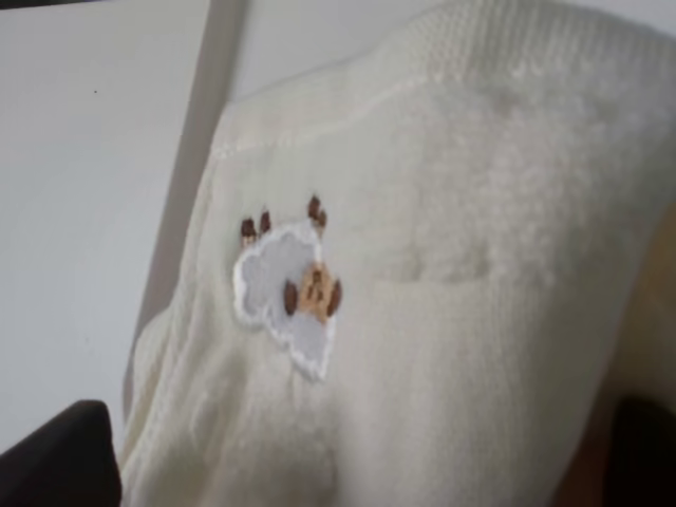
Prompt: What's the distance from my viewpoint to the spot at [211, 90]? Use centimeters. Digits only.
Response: 27.7

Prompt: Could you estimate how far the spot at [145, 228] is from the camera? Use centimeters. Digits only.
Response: 30.1

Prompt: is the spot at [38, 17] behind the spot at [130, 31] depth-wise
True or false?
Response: True

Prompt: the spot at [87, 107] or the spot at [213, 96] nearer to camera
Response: spot at [213, 96]

